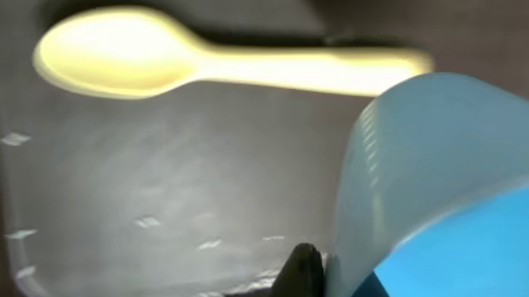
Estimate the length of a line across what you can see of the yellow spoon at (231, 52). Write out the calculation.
True size ≈ 16.5 cm
Endpoints: (35, 52), (421, 52)
Size in the image = 421 − 35 = 386 px
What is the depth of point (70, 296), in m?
0.210
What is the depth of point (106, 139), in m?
0.187
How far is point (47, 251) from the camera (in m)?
0.197
